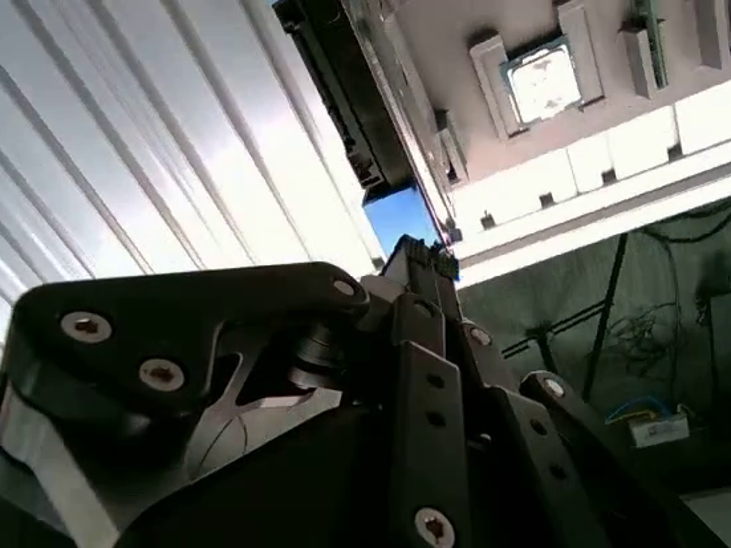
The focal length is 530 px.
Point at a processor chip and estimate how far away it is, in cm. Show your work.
Position in the image: (541, 76)
Endpoints: (534, 52), (552, 116)
Size in the image = √((552 − 534)² + (116 − 52)²) = 66 px
Actual size ≈ 3.5 cm
Depth = focal length × actual size / size in the image = 530 × 3.5 / 66 = 28.1 cm
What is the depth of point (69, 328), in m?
0.071
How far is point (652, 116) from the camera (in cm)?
30.6
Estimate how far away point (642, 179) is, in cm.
32.7
